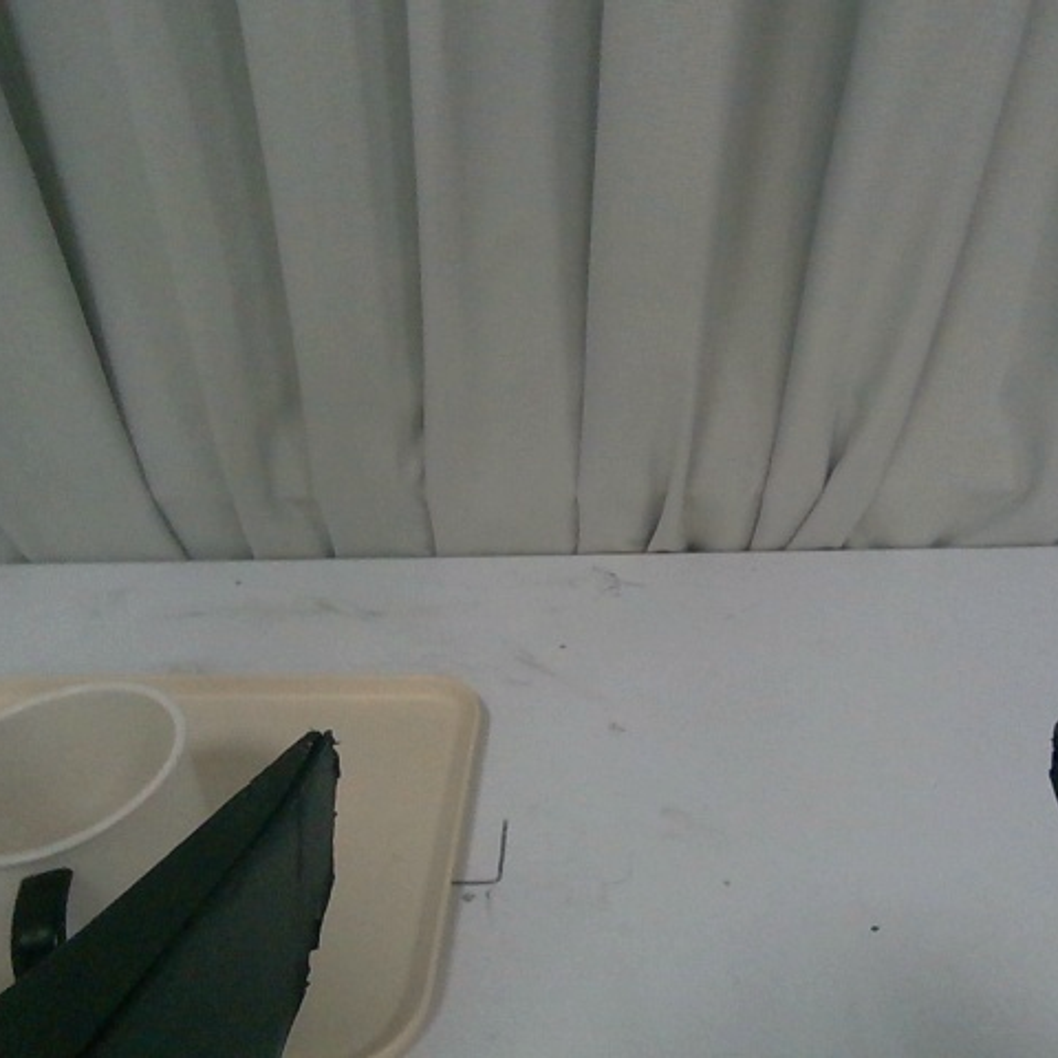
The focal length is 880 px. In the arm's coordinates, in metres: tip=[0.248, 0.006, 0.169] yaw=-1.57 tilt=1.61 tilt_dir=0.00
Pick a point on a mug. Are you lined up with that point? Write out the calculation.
Mug: pixel (36, 772)
Spot straight below the gripper: below the image
Gap right in the image ~ -0.251 m
Gap up in the image ~ 0.210 m
Image right, in the arm's axes = (cos(yaw), sin(yaw)) = (cos(-1.57), sin(-1.57)) = (0.001, -1.000)
Image up, in the arm's axes = (-sin(yaw), cos(yaw)) = (1.000, 0.001)
Move = gap right * image right + gap up * image up = -0.251 * (0.001, -1.000) + 0.210 * (1.000, 0.001) = (0.210, 0.251) m
New position = tip + move = (0.248, 0.006) + (0.210, 0.251) = (0.458, 0.257) m
Length of the move = sqrt(0.210**2 + 0.251**2) = 0.327 m
Lined up (within 0.02 m)? 0.327 >= 0.02, so no
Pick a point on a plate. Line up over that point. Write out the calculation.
Plate: pixel (413, 814)
Spot straight below the gripper: below the image
Gap right in the image ~ -0.099 m
Gap up in the image ~ 0.242 m
Image right, in the arm's axes = (cos(yaw), sin(yaw)) = (cos(-1.57), sin(-1.57)) = (0.001, -1.000)
Image up, in the arm's axes = (-sin(yaw), cos(yaw)) = (1.000, 0.001)
Move = gap right * image right + gap up * image up = -0.099 * (0.001, -1.000) + 0.242 * (1.000, 0.001) = (0.242, 0.099) m
New position = tip + move = (0.248, 0.006) + (0.242, 0.099) = (0.490, 0.105) m
Length of the move = sqrt(0.242**2 + 0.099**2) = 0.261 m
Already lined up (within 0.02 m)? 0.261 >= 0.02, so no
